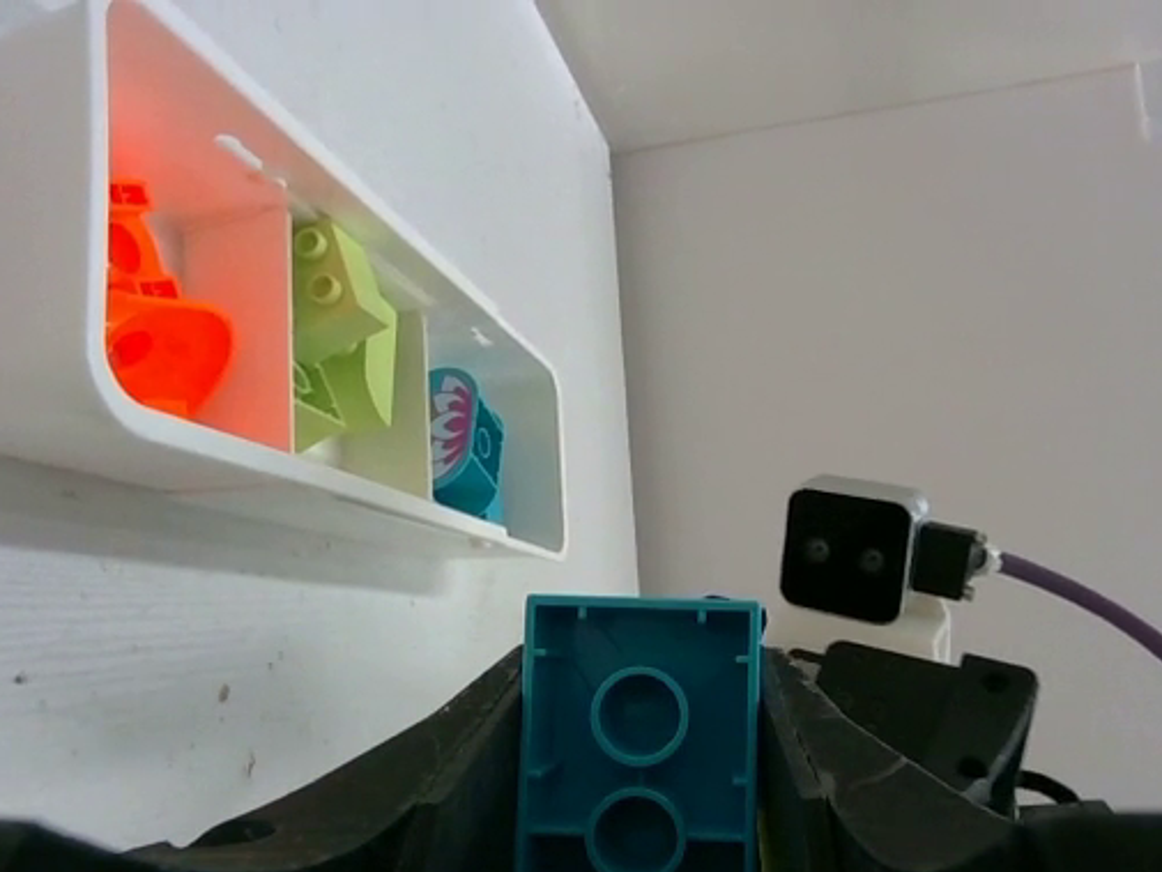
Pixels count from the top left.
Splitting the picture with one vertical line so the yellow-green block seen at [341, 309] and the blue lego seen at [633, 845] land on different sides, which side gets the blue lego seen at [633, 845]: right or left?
right
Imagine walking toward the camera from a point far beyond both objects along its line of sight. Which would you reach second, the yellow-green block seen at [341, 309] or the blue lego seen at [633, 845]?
the blue lego
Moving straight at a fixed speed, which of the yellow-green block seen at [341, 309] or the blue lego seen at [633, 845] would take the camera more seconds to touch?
the yellow-green block
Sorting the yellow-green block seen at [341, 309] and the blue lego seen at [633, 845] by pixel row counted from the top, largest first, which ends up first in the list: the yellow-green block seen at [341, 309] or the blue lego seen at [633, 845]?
the blue lego
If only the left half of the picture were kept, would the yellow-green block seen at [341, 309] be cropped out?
no
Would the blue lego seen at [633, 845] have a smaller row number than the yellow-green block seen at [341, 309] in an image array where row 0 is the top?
no
